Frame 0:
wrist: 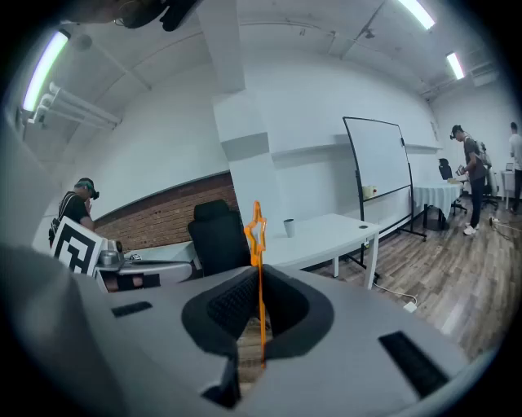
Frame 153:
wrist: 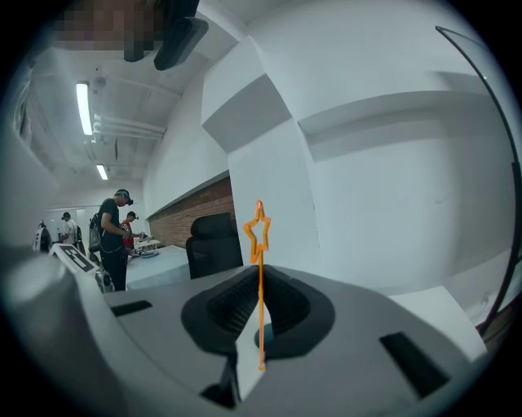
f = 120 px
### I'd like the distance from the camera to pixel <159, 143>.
1.920 m

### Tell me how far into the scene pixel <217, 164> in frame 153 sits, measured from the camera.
0.799 m

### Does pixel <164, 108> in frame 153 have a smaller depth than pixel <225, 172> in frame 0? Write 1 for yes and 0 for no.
0

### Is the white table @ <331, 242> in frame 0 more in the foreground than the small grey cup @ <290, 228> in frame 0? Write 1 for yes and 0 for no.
1

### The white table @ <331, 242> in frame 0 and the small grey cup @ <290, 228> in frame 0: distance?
0.288 m

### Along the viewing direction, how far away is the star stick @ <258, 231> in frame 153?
0.553 m

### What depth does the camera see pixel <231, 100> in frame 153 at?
0.415 m

